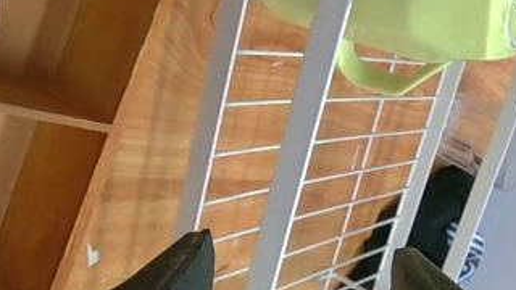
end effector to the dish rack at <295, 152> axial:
88 mm
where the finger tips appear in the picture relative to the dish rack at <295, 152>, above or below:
below
